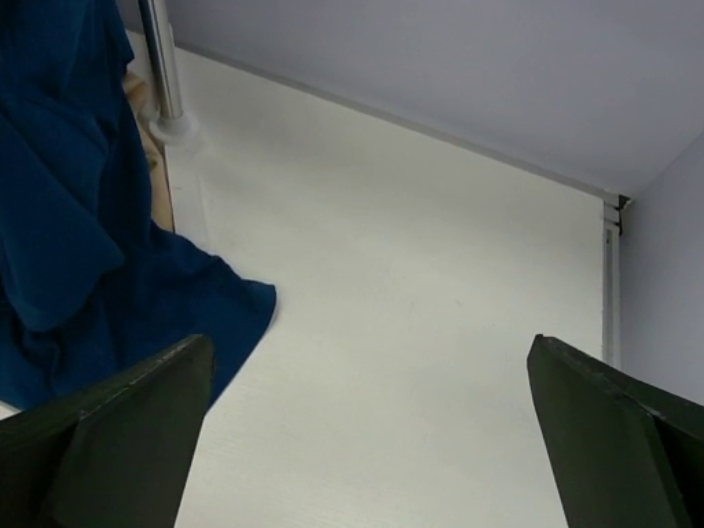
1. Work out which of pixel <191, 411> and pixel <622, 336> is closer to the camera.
pixel <191, 411>
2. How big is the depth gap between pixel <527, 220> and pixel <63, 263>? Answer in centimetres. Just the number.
26.5
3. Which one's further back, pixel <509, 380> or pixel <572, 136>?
pixel <572, 136>
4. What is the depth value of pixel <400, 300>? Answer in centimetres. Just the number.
59.6
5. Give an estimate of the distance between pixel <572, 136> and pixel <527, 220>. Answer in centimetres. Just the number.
13.3
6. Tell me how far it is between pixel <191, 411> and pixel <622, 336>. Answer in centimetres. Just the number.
65.6
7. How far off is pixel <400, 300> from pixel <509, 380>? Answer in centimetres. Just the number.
14.4
